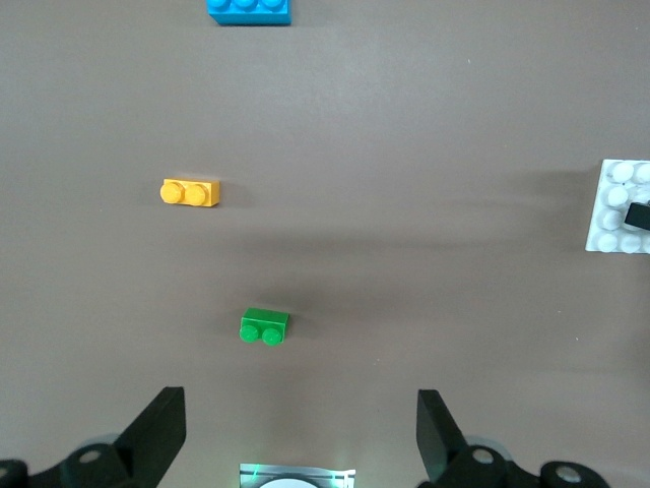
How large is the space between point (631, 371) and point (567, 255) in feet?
0.730

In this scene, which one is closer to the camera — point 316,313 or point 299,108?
point 299,108

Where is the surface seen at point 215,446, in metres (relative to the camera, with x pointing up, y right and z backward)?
(-0.328, -0.186, -0.646)

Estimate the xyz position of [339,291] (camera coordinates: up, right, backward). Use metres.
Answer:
(-0.062, 0.017, -0.574)

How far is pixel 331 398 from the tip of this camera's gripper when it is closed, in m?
0.487

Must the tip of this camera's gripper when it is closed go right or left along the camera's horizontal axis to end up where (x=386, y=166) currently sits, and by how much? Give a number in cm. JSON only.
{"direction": "right", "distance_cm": 8.8}

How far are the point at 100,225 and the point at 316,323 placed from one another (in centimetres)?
34.0

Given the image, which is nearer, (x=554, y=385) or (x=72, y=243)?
(x=72, y=243)

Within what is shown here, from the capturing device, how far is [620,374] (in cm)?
60.0

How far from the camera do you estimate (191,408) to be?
0.627 metres

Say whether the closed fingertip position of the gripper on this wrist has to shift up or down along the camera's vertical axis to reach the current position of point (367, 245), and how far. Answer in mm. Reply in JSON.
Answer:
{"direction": "up", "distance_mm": 66}

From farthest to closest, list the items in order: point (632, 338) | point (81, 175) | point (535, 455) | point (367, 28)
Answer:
point (535, 455) > point (632, 338) > point (81, 175) > point (367, 28)

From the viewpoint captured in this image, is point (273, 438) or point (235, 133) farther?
point (273, 438)

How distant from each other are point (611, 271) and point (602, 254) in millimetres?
31

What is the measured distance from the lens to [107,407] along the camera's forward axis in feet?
2.064

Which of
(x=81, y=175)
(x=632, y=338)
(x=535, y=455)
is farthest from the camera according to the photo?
(x=535, y=455)

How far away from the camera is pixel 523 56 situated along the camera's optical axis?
49.0 cm

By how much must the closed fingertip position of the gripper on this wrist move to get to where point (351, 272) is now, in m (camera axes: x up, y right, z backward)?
(0.027, 0.044, -0.402)

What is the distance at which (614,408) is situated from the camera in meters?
0.615

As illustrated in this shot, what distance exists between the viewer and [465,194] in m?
0.536

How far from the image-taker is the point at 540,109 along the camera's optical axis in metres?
0.506

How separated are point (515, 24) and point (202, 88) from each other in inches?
15.77

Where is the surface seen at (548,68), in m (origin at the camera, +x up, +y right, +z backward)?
(0.227, 0.279, -0.494)

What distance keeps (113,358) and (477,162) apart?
0.611 m

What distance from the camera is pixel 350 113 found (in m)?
0.512

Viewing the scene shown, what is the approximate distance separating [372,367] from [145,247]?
1.244 feet

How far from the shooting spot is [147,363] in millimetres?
608
